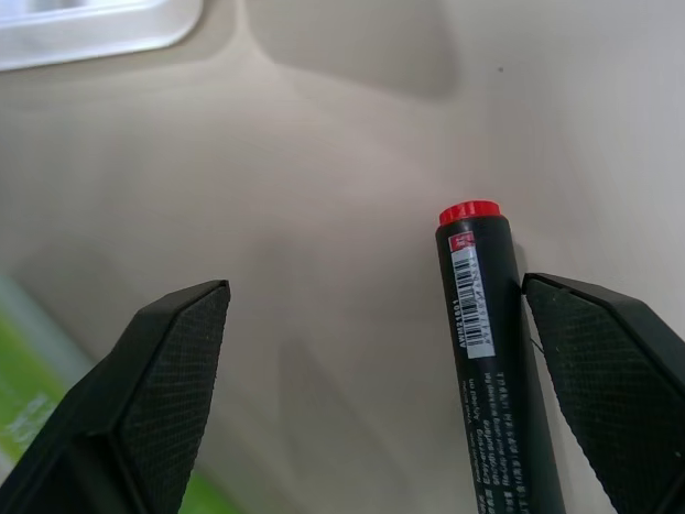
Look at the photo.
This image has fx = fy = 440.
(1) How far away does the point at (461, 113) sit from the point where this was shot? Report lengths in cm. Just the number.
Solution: 13.1
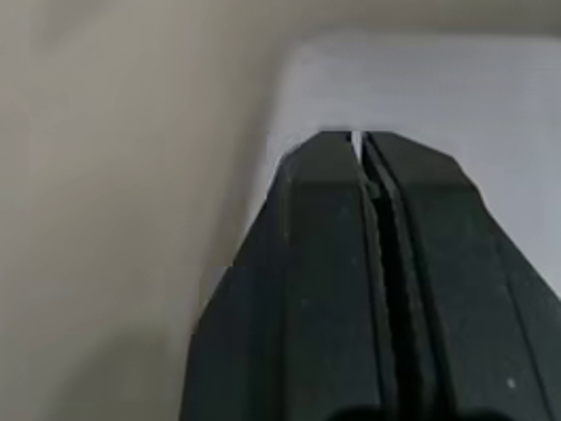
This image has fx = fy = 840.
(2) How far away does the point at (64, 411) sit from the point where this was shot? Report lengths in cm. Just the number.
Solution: 17.2
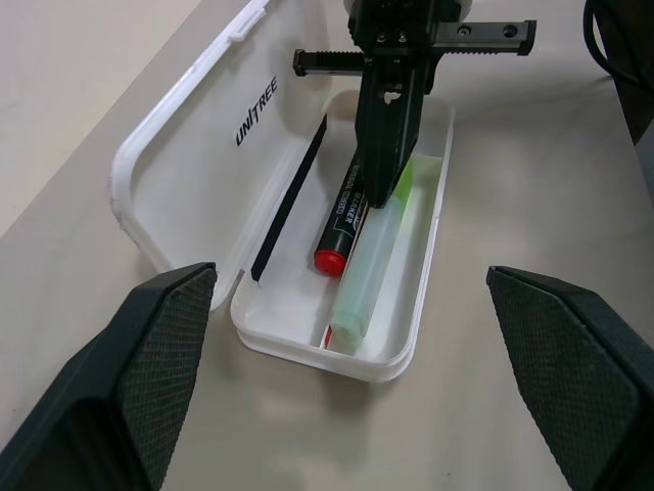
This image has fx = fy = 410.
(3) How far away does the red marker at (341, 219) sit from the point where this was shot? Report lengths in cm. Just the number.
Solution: 20.4
